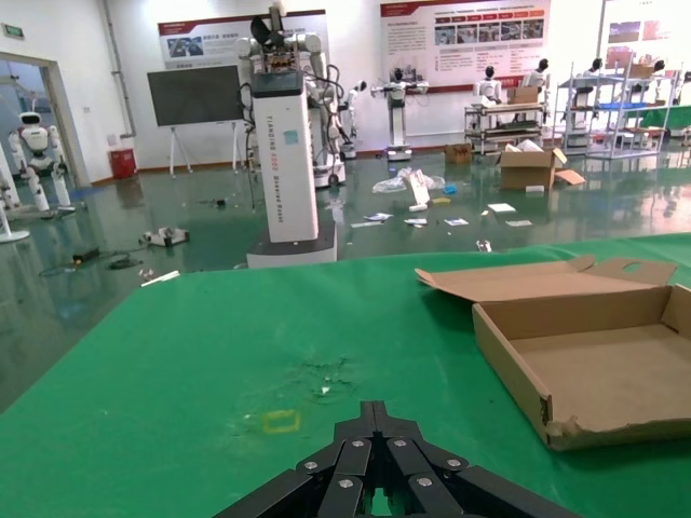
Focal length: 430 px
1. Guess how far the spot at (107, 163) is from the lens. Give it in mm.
around 6144 millimeters
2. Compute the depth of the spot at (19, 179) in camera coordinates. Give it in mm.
around 5027 millimeters
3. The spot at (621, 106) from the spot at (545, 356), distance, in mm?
around 5716 millimeters
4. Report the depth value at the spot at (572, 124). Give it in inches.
around 209.3 inches
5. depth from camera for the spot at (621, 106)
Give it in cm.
around 493.7 centimeters
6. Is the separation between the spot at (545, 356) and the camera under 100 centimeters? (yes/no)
yes
